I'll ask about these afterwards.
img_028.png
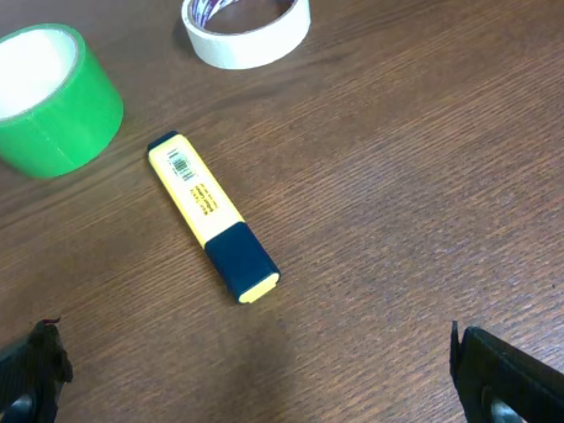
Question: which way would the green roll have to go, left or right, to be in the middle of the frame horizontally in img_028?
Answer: right

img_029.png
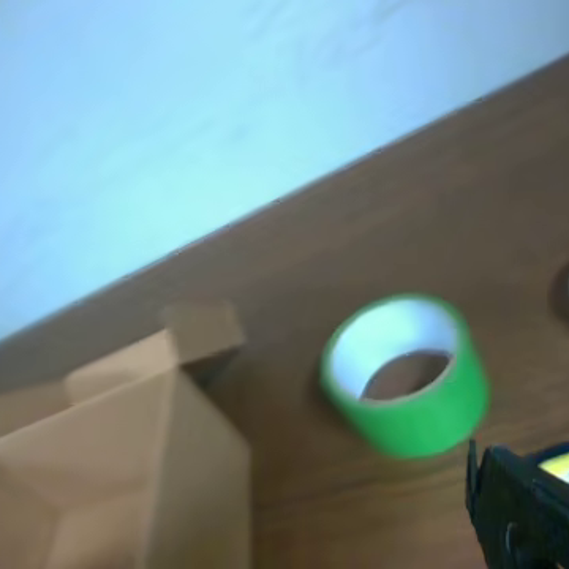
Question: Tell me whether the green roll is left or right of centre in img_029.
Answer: right

